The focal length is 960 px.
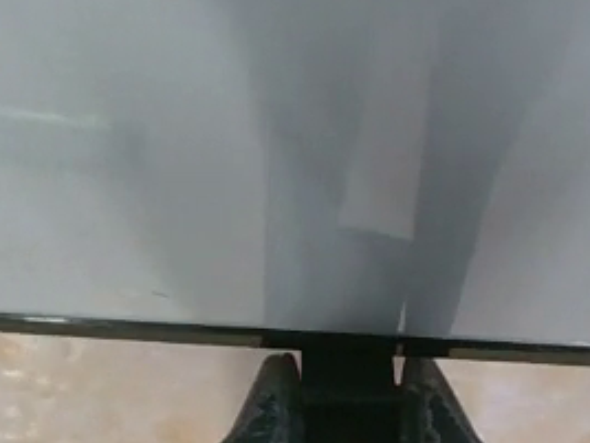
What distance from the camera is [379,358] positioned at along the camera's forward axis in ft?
0.442

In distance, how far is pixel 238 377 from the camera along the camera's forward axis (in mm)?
160

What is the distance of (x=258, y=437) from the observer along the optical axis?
4.03 inches

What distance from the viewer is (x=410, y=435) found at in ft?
0.342

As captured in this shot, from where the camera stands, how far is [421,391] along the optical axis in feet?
0.392
